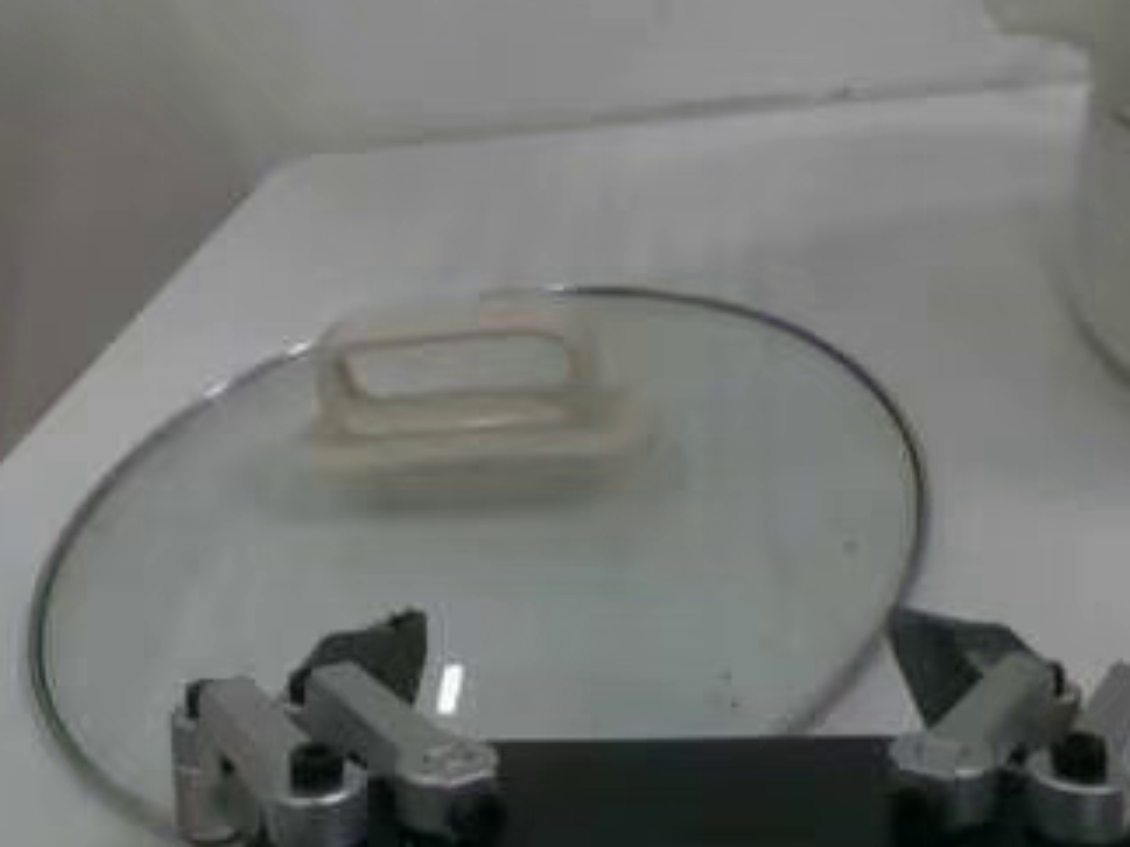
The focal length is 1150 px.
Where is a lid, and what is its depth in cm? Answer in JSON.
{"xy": [603, 467], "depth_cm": 38.8}
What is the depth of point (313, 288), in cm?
54.7
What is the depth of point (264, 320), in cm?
52.6
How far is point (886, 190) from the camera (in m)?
0.565
